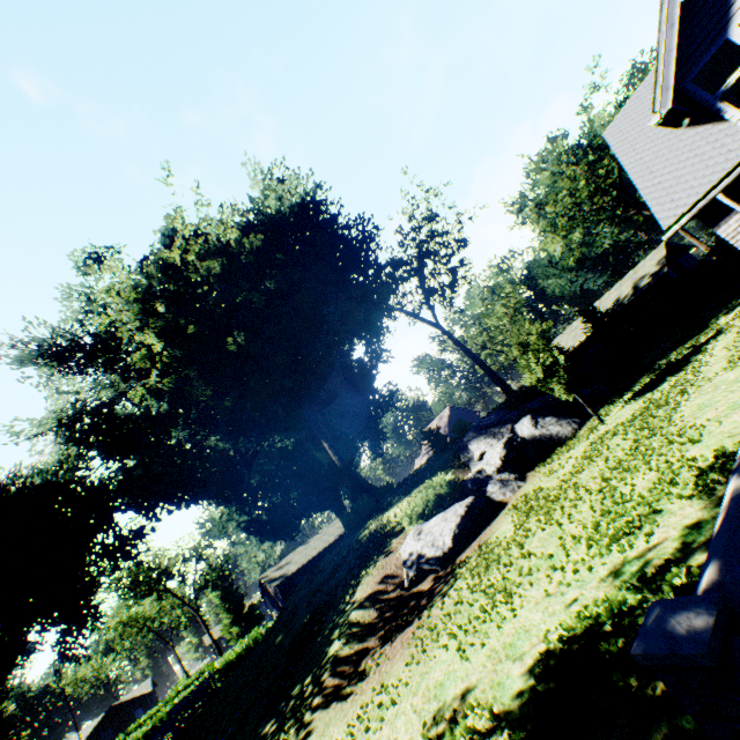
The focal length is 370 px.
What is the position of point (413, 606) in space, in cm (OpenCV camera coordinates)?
(125, 684, 1070)

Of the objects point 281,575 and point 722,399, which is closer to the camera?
point 722,399

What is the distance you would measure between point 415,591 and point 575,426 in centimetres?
1044

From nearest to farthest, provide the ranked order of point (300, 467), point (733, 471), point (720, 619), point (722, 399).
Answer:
point (720, 619), point (733, 471), point (722, 399), point (300, 467)

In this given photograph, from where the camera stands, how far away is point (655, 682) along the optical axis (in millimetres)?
3193

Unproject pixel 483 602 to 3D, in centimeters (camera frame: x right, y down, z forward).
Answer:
(229, 468, 743)

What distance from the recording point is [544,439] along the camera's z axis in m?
16.8

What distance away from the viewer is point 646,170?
34.2 ft

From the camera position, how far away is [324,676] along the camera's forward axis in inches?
385

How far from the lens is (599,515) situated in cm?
706

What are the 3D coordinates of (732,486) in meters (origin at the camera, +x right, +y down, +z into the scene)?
(3.14, 1.01, 3.21)

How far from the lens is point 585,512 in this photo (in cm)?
781

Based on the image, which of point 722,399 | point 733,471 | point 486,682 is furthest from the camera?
point 722,399

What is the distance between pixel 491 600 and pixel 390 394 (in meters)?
38.9

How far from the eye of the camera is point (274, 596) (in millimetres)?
48375

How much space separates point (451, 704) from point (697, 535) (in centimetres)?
397

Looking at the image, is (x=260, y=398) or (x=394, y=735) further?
(x=260, y=398)

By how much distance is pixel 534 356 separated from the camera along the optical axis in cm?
1487

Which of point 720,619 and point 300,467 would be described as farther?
point 300,467

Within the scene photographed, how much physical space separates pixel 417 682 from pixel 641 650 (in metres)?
5.76

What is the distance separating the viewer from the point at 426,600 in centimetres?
1033

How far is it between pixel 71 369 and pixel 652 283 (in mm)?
50332

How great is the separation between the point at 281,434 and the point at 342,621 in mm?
17871
